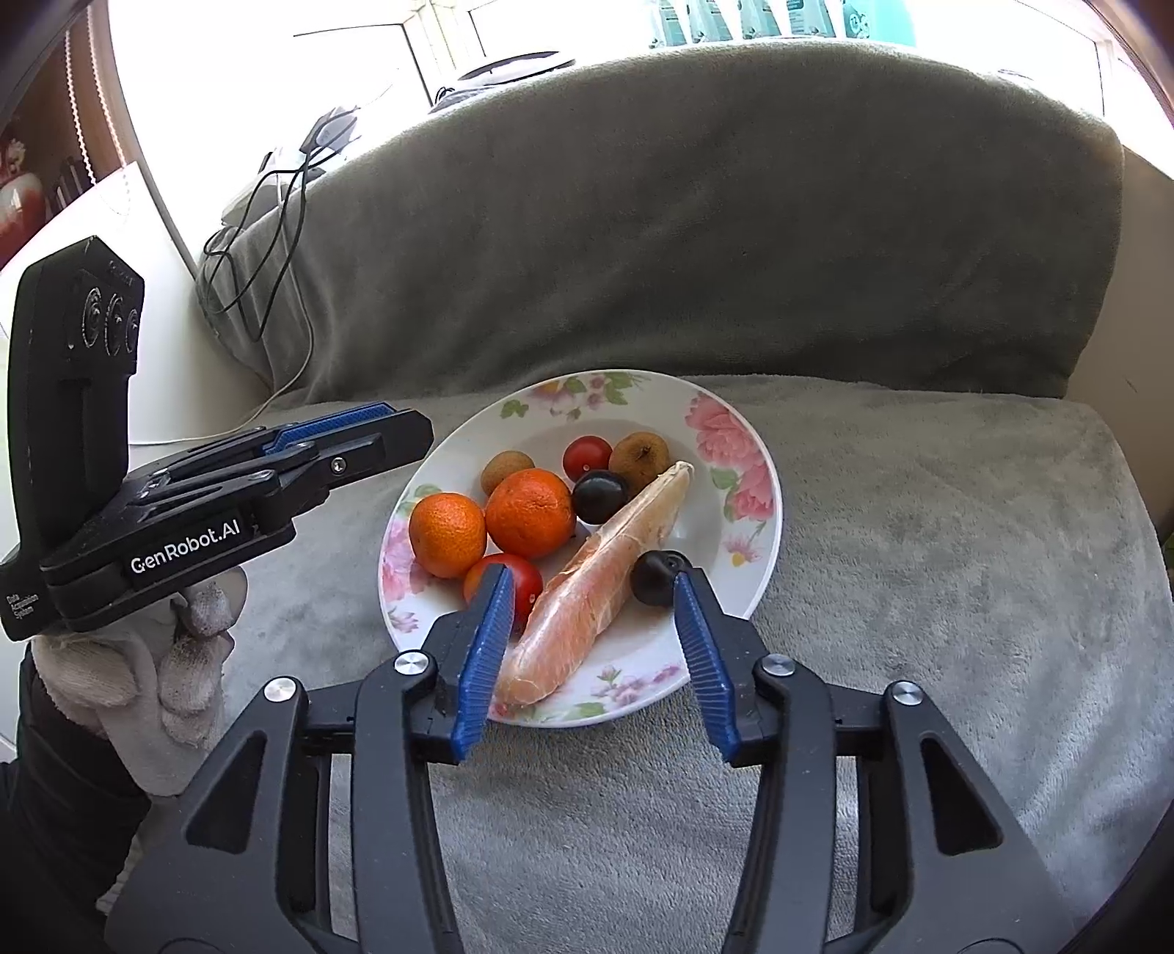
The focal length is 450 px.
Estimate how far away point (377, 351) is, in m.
0.35
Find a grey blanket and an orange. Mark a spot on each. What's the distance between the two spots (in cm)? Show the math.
Grey blanket: at (972, 548), depth ≈ 14.3 cm
Orange: at (446, 528), depth ≈ 17.7 cm
Difference across the image ≈ 22.7 cm
Depth difference = 17.7 − 14.3 = 3.4 cm
Straight-line distance = √(difference across the image² + depth difference²) = √(22.7² + 3.4²) = 23.0 cm
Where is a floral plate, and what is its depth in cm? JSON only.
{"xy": [727, 528], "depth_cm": 17.1}
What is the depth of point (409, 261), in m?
0.28
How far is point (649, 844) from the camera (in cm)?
11.1
